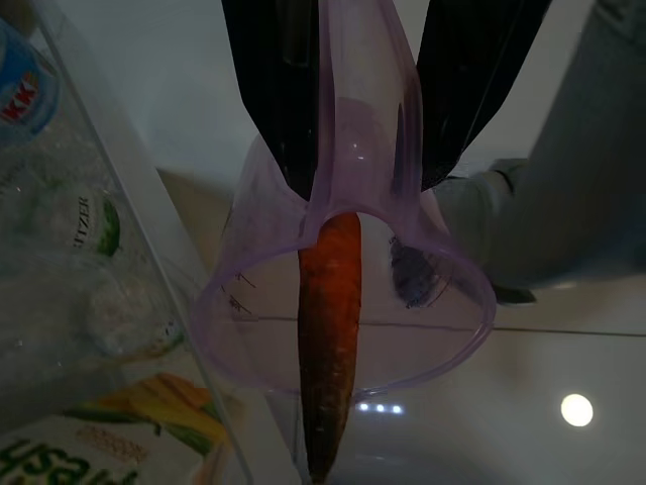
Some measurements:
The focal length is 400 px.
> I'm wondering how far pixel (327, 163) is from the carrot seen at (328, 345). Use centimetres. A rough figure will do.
4 centimetres.
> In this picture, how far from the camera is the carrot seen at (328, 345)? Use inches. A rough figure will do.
3 inches.
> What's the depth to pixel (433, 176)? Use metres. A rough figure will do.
0.09 metres.
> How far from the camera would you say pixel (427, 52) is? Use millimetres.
75 millimetres.
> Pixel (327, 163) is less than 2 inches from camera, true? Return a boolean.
False
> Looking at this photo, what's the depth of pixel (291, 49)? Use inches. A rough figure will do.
3 inches.
